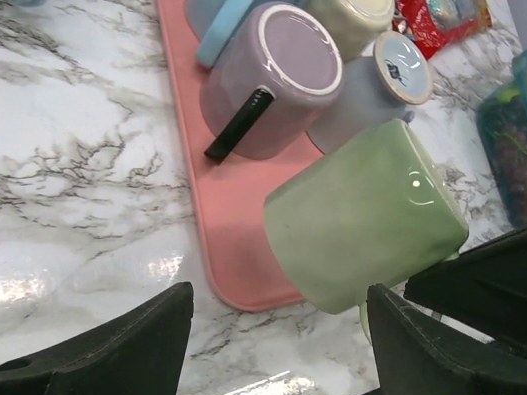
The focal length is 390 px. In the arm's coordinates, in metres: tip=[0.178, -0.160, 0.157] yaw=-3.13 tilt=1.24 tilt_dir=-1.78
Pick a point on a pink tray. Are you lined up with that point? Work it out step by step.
Pink tray: at (229, 192)
Spot straight below the gripper: (173, 327)
Gap right in the image ≈ 0.034 m
Gap up in the image ≈ 0.108 m
Image right, in the arm's axes = (cos(yaw), sin(yaw)) = (cos(-3.13), sin(-3.13)) = (-1.000, -0.012)
Image up, in the arm's axes = (-sin(yaw), cos(yaw)) = (0.012, -1.000)
Move = gap right * image right + gap up * image up = 0.034 * (-1.000, -0.012) + 0.108 * (0.012, -1.000) = (-0.033, -0.108) m
Target = tip + move = (0.178, -0.160) + (-0.033, -0.108) = (0.145, -0.268) m
Distance to move = sqrt((-0.033)^2 + (-0.108)^2) = 0.113 m
Lined up (within 0.02 m)? 0.113 >= 0.02, so no
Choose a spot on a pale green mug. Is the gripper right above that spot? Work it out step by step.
Pale green mug: at (369, 215)
Spot straight below the gripper: (173, 327)
Gap right in the image ≈ 0.049 m
Gap up in the image ≈ 0.042 m
Image right, in the arm's axes = (cos(yaw), sin(yaw)) = (cos(-3.13), sin(-3.13)) = (-1.000, -0.012)
Image up, in the arm's axes = (-sin(yaw), cos(yaw)) = (0.012, -1.000)
Move = gap right * image right + gap up * image up = 0.049 * (-1.000, -0.012) + 0.042 * (0.012, -1.000) = (-0.048, -0.043) m
Target = tip + move = (0.178, -0.160) + (-0.048, -0.043) = (0.130, -0.203) m
Distance to move = sqrt((-0.048)^2 + (-0.043)^2) = 0.064 m
Lined up (within 0.02 m)? 0.064 >= 0.02, so no
